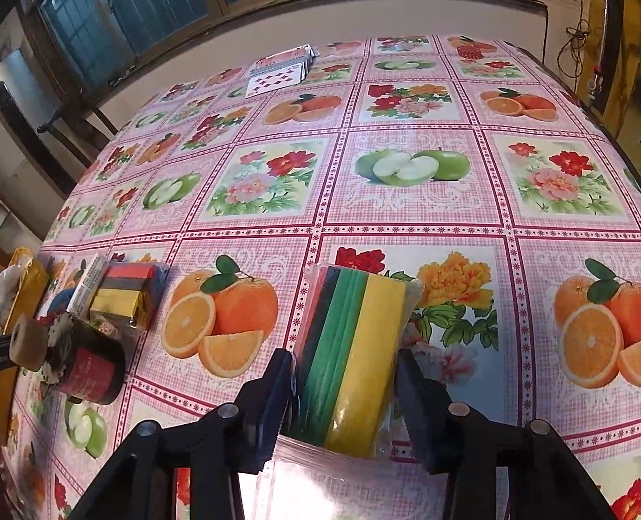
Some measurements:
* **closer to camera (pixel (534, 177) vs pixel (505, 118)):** pixel (534, 177)
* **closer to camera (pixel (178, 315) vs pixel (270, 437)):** pixel (270, 437)
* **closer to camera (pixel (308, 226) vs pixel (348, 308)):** pixel (348, 308)
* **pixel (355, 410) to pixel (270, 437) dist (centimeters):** 3.7
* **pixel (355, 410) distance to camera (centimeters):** 9.6
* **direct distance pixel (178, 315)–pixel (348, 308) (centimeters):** 13.0
